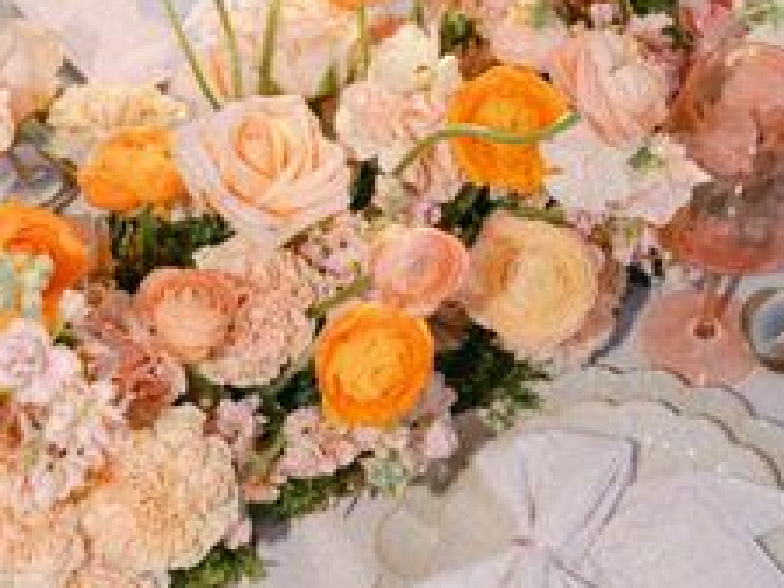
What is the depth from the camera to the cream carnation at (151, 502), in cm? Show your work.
Opposite edges: (83, 538), (232, 459)
Physical size parallel to the image plane ≈ 10.4 cm
Size in pixels = sqrt((232 - 83)^2 + (538 - 459)^2) = 169 px
Focal length ≈ 1950 px
Depth = focal length * physical size / size in pixels = 1950 * 10.4 / 169 = 120.0 cm
